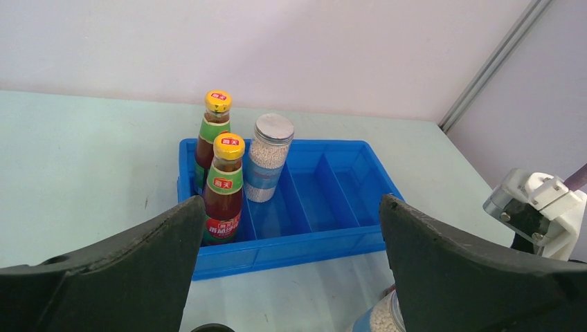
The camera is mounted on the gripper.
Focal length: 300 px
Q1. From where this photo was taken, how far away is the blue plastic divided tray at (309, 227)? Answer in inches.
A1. Its depth is about 17.1 in.

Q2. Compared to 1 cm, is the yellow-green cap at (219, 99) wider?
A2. Yep

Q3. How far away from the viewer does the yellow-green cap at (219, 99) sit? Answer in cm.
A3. About 36.9 cm from the camera.

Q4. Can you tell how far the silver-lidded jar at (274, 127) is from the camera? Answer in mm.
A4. Depth: 427 mm.

